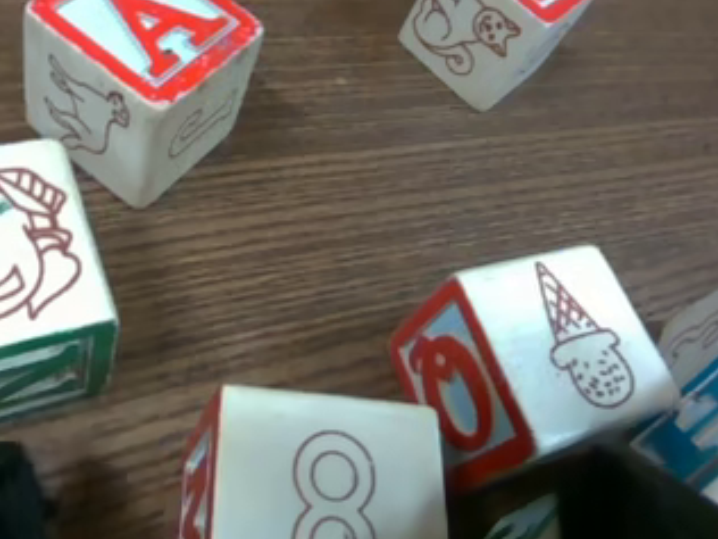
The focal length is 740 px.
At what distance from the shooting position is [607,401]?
0.118 m

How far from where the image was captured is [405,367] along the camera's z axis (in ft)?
0.462

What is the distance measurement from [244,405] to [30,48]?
7.4cm

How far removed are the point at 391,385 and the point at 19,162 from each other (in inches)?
3.03

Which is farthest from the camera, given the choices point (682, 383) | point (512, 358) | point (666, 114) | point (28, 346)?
point (666, 114)

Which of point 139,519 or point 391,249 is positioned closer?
point 139,519

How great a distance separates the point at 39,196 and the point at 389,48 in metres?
0.112

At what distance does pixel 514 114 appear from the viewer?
19.4 cm

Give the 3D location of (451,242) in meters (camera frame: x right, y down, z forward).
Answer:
(0.020, -0.006, 0.164)

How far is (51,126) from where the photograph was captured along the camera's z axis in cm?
13.7

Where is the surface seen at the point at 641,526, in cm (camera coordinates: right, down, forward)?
(3.1, 2.8, 8.4)

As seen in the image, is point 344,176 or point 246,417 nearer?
point 246,417

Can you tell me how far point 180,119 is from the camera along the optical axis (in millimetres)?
126

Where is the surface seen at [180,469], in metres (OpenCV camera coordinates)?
(-0.029, 0.033, 0.121)

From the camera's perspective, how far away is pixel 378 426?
0.103m

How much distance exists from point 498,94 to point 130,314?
0.350 feet

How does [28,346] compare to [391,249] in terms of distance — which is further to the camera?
[391,249]

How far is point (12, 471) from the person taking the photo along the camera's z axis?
0.287 feet

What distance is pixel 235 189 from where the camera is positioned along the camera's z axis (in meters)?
0.152

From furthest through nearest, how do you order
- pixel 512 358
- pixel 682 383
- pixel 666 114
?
pixel 666 114 → pixel 682 383 → pixel 512 358

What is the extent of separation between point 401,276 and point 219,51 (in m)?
0.059

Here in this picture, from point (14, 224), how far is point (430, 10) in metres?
0.115

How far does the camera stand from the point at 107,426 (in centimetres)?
12.0
